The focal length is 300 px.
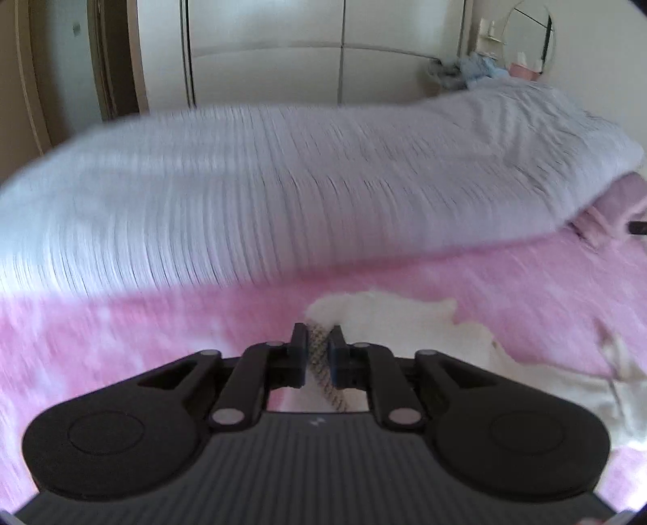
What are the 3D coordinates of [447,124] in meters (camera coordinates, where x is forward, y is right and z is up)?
(0.647, 0.322, 0.340)

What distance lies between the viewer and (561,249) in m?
0.49

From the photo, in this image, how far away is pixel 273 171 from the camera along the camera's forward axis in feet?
1.41

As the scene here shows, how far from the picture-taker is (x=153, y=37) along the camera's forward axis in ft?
3.40

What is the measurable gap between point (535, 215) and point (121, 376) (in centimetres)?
75.3

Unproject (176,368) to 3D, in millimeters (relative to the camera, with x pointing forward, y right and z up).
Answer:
(82, -43, -33)

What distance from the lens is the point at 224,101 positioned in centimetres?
141.7

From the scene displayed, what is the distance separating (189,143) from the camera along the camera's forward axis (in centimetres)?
49.2

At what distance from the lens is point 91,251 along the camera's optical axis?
13.51 inches

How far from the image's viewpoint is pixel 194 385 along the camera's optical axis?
71mm

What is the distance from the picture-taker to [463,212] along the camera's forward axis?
0.45 meters

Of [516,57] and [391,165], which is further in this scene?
[516,57]

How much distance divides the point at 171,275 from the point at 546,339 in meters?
0.56

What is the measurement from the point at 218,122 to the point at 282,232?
340 mm

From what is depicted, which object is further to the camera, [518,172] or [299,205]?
[518,172]

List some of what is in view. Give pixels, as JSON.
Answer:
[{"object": "tan knitted band", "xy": [323, 363]}]

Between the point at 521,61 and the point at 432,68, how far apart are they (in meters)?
0.51
